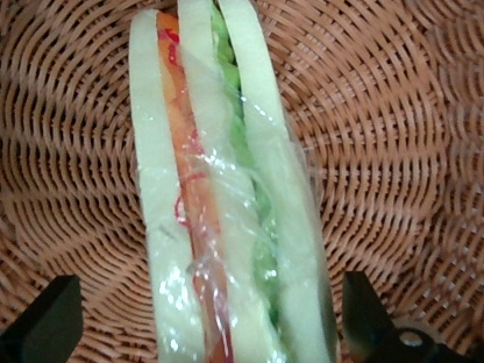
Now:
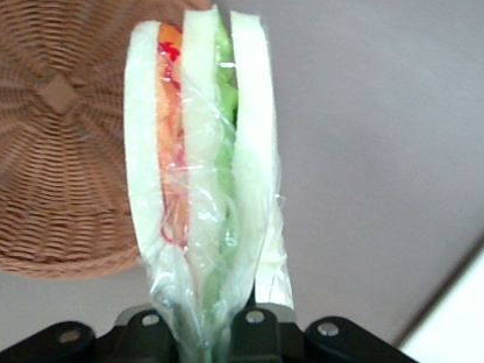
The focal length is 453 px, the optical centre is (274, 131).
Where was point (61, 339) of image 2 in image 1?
on the gripper
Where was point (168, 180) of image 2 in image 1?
moved
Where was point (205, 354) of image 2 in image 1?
moved
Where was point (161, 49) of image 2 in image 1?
moved
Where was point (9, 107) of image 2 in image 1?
[118, 190]
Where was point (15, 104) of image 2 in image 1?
[128, 184]
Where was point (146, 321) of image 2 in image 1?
on the gripper
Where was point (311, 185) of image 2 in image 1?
out of view
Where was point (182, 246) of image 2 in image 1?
moved
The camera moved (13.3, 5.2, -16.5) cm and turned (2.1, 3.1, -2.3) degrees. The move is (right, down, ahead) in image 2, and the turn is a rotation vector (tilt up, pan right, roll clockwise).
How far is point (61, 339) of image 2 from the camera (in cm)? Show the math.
Same point in image 1: it moves with the camera, so can't triangulate
Estimated depth ~ 10.3 cm
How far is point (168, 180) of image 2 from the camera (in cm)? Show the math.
Same point in image 1: it moved, so can't triangulate
Estimated depth ~ 12.7 cm
